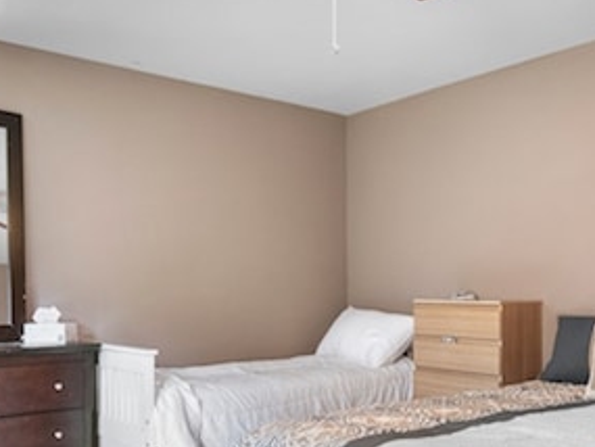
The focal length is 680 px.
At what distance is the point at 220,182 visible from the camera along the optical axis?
177 inches

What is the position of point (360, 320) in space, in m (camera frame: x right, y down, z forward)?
(0.41, 0.63, 4.30)

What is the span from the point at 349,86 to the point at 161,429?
2.45 m

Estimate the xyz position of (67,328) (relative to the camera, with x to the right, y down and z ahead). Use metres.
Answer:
(-1.12, 0.54, 3.56)

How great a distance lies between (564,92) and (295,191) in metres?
1.97

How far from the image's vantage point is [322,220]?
194 inches

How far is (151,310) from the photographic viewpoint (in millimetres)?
4153

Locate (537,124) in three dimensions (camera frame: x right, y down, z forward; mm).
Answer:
(1349, -555, 3705)

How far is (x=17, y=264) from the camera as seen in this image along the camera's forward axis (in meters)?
3.74

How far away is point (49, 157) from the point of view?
393 centimetres

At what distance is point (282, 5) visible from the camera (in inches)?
127

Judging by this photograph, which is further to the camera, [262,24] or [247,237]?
[247,237]

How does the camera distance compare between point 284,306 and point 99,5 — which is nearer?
point 99,5

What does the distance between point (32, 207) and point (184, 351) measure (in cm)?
117

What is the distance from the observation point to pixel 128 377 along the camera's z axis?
128 inches

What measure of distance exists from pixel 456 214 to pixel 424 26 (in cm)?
125

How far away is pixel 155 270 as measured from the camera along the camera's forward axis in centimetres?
420

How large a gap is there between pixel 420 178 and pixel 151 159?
5.47 ft

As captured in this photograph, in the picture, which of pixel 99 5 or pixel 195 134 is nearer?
pixel 99 5

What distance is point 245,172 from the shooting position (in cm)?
459

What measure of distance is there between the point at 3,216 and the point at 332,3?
199 centimetres
